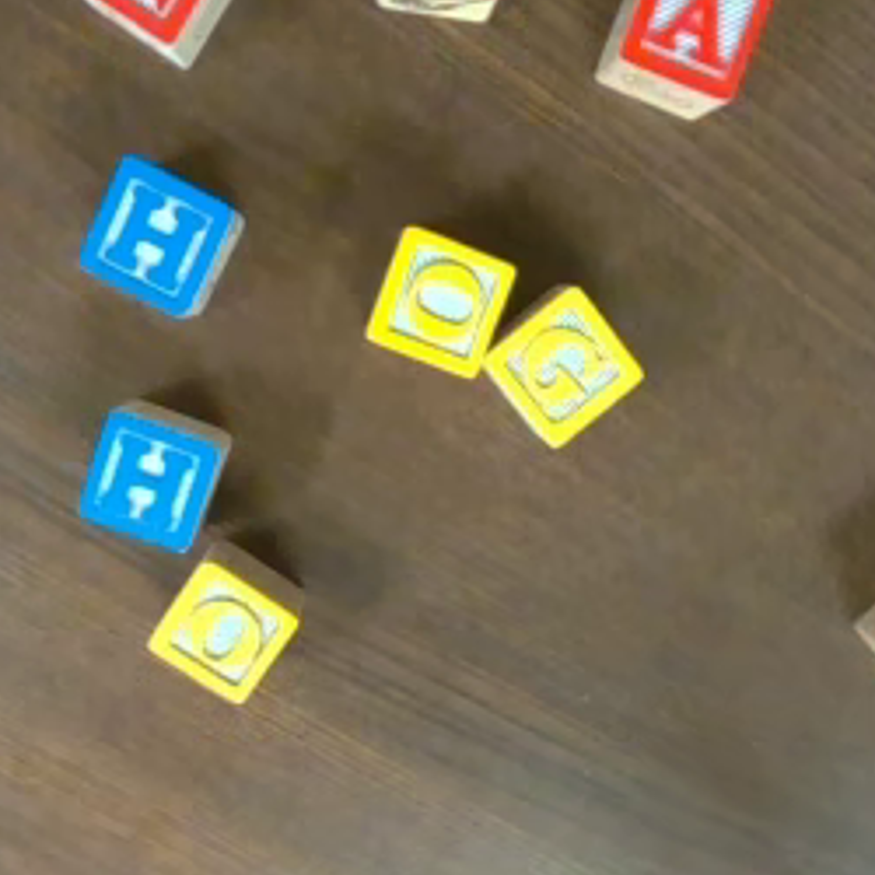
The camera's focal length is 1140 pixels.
The estimated depth of the small yellow block near (442,295) from the camera is 287 mm.
To fit around the small yellow block near (442,295), the fingers should spread 30 mm.
